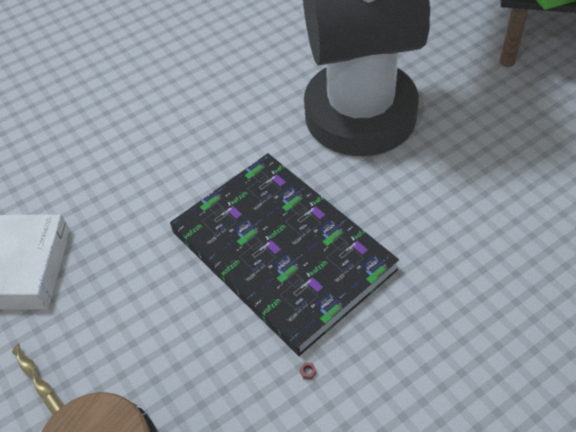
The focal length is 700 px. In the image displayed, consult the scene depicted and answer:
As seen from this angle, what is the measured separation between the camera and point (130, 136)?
80.2cm

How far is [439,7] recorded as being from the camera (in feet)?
2.968

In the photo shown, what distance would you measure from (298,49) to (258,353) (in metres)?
0.411

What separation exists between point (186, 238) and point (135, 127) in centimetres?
18.8

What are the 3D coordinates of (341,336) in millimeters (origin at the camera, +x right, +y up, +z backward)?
(49, -109, -635)

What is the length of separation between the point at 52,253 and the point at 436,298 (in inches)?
14.51

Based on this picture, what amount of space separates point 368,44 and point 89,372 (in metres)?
0.392

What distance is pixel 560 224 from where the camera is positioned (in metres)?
0.692

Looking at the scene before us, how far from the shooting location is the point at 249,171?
735mm

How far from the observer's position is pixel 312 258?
665 millimetres

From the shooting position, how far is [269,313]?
0.633m

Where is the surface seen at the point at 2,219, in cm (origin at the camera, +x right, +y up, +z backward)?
(-28.3, -0.4, -70.6)

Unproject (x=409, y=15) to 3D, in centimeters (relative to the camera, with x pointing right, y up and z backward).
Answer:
(11.1, 18.3, -63.8)

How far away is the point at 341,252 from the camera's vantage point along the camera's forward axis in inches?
26.25

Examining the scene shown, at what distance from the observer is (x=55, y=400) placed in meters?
0.606

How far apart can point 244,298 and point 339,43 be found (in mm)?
252

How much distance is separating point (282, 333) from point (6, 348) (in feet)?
0.837

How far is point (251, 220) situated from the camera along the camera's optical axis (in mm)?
696
